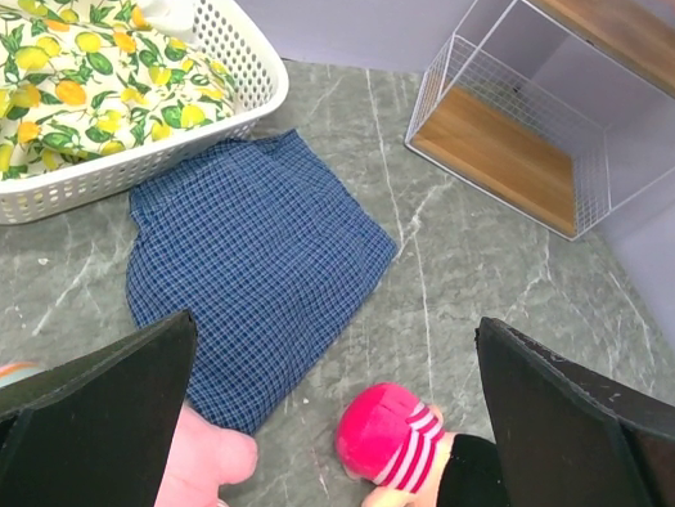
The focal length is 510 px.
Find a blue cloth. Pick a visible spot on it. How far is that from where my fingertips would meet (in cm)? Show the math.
Where the fingertips would meet: at (335, 327), depth ≈ 14.9 cm
Blue cloth: at (256, 241), depth ≈ 46.4 cm
Ahead = object depth - fingertip depth = 46.4 - 14.9 = 31.5 cm
Right of the fingertips ≈ -8.5 cm
Down from the fingertips ≈ -4.1 cm
Total distance = √(ahead² + right² + down²) = √(31.5² + (-8.5)² + (-4.1)²) = 32.9 cm
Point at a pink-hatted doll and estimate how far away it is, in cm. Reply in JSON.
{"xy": [436, 475], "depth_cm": 40.7}
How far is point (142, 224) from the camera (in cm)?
42.3
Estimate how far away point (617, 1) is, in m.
0.63
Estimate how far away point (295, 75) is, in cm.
67.8
